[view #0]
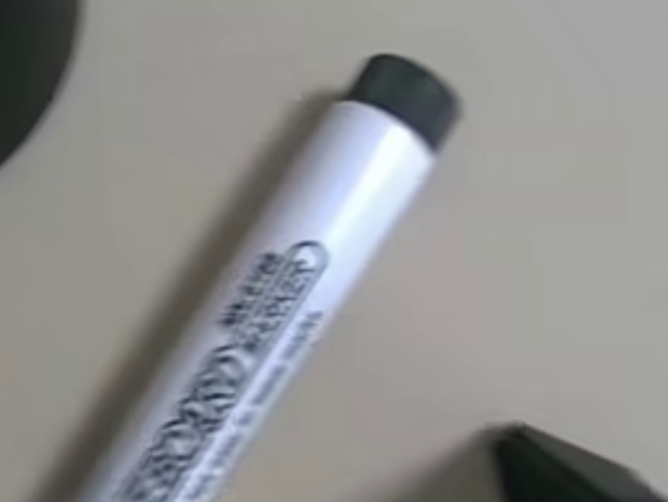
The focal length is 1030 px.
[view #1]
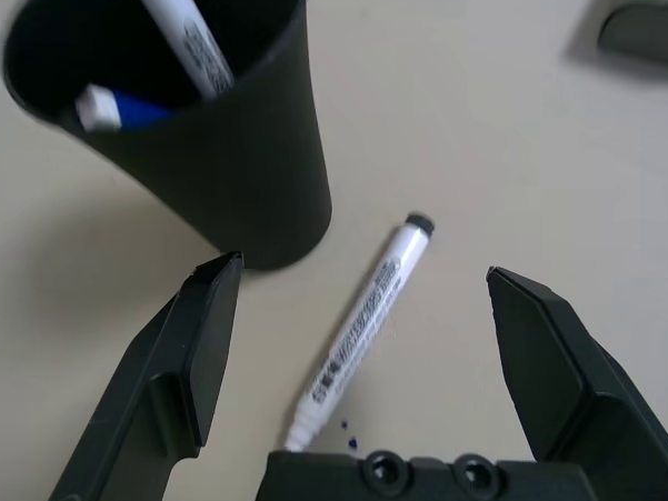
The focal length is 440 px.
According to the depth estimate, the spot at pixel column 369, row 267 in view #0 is 5.6 inches from the camera.
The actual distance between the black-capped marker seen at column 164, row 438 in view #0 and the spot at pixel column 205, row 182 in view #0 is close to 1.5 inches.
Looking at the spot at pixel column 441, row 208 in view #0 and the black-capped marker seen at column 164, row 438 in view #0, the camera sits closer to the black-capped marker seen at column 164, row 438 in view #0.
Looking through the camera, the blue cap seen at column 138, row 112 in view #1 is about 4.9 inches away.
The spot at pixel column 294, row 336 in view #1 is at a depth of 8.0 inches.
